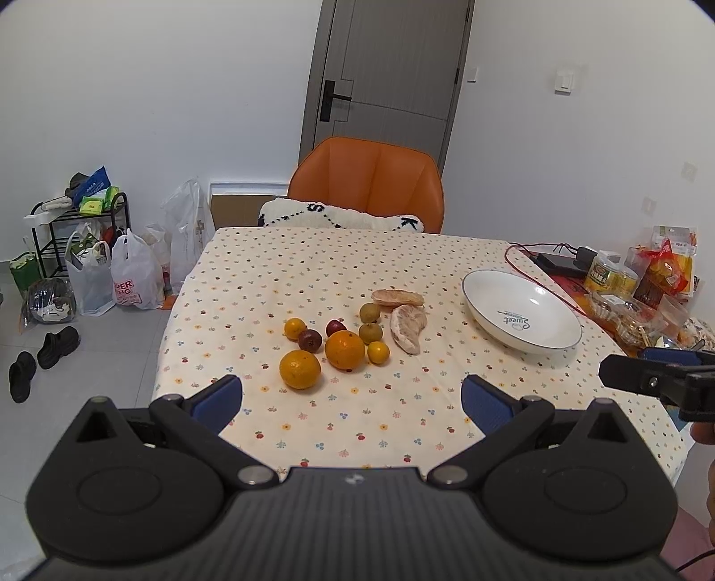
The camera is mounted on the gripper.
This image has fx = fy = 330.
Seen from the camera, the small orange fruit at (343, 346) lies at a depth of 33.8 cm.
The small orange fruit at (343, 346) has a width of 4.1 cm.
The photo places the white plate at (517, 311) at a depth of 49.8 cm.
